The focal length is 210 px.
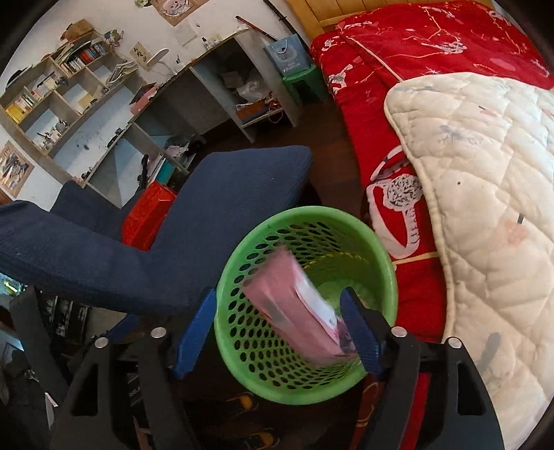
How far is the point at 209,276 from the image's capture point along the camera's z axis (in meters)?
0.371

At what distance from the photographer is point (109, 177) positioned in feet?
4.196

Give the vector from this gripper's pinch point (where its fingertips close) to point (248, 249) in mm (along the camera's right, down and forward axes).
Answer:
(-48, -13, 220)

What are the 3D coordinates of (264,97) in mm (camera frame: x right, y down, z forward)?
(-79, -919, 1202)

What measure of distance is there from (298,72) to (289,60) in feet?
0.384

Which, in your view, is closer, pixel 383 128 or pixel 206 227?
pixel 383 128

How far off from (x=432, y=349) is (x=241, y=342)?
0.982 feet

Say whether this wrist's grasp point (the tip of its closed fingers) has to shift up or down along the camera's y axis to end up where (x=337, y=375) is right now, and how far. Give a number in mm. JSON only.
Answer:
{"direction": "down", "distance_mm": 147}

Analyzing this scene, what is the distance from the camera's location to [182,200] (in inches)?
22.79

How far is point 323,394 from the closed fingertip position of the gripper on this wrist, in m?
0.153

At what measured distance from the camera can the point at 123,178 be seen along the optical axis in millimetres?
1396

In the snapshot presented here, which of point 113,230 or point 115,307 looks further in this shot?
point 113,230

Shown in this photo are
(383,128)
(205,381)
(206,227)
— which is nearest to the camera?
(383,128)

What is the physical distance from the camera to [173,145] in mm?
1772

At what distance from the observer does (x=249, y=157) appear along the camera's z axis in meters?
0.504

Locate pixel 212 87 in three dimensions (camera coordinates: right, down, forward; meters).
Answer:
(-0.419, -0.961, 1.096)

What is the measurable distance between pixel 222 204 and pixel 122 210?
0.973 meters

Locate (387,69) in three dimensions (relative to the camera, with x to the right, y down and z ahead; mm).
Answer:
(248, -373, 320)

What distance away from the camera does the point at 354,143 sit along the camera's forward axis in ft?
1.180

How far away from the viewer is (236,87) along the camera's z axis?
3.932 feet

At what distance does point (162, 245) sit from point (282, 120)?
4.148ft

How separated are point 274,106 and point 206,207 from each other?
107.7 cm

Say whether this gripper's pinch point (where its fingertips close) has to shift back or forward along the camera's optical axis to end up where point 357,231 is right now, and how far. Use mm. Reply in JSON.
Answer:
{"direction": "forward", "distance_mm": 117}

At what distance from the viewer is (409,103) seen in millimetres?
233

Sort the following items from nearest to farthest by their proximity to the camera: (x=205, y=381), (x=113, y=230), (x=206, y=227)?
(x=206, y=227)
(x=205, y=381)
(x=113, y=230)

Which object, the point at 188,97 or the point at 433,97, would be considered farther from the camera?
the point at 188,97

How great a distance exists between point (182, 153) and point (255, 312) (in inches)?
73.25
